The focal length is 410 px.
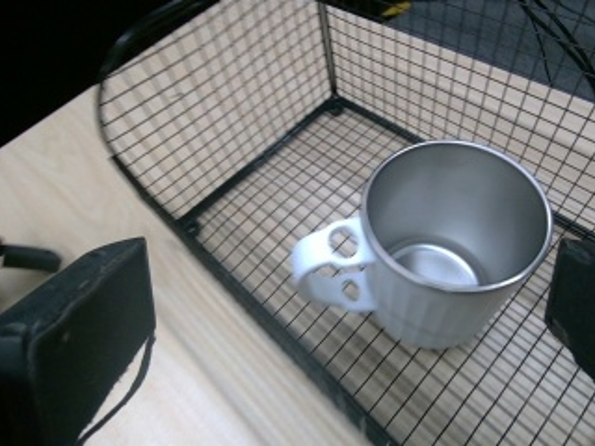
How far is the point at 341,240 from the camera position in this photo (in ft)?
1.047

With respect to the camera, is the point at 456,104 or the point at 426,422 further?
the point at 456,104

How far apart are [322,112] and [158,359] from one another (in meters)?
0.261

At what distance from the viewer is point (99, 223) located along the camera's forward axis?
0.371 metres

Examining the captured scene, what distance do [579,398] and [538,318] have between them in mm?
49

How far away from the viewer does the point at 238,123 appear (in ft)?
1.334

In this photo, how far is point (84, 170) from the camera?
41.4 cm

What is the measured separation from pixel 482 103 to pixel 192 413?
0.348m

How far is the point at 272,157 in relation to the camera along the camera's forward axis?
0.375 meters

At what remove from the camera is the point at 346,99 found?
39.1 centimetres

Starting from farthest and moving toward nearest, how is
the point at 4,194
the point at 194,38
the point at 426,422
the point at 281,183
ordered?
the point at 194,38
the point at 4,194
the point at 281,183
the point at 426,422

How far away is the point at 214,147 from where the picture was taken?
39.4 cm

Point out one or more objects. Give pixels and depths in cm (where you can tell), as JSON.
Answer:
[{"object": "mug", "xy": [439, 251], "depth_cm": 28.0}, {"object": "wire basket", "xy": [225, 103]}]

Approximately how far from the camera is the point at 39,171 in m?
0.426

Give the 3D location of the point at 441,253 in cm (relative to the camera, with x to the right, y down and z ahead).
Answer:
(10.1, 2.1, 27.9)

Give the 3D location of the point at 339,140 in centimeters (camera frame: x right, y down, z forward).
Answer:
(3.9, -7.6, 37.3)

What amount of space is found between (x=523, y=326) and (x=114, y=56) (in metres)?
0.300
